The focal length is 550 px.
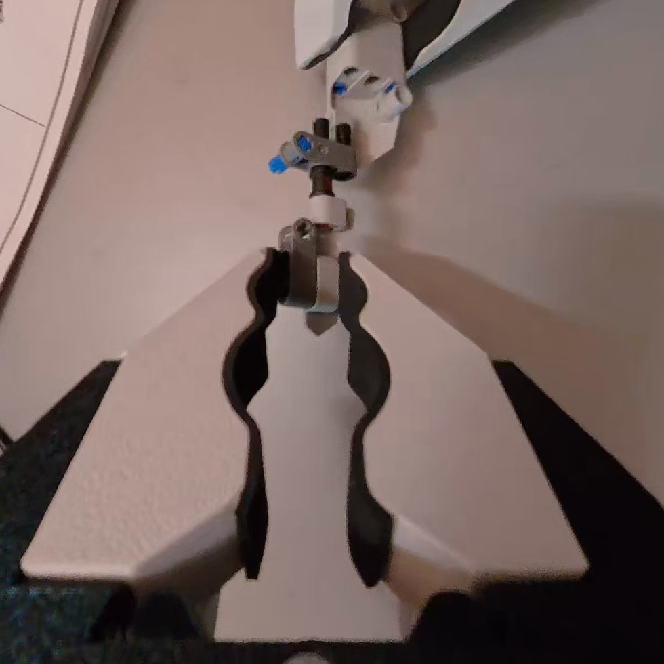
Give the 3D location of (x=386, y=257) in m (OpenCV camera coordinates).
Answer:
(0.020, -0.029, 0.206)

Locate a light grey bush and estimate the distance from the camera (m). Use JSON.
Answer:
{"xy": [326, 210], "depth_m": 0.148}

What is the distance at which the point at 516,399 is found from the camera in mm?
90

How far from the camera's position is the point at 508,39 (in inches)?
7.65

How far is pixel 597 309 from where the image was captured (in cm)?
20.2

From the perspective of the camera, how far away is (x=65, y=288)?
216mm

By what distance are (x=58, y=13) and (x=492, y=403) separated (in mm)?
208

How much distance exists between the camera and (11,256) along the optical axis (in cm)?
21.2

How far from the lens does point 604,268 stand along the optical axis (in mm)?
201

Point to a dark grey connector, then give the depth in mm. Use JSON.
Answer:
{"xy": [305, 274], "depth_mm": 140}

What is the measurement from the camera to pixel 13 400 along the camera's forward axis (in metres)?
0.223

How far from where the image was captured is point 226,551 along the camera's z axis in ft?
0.230

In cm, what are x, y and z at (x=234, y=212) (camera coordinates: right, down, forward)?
(-3.8, -4.7, 20.8)
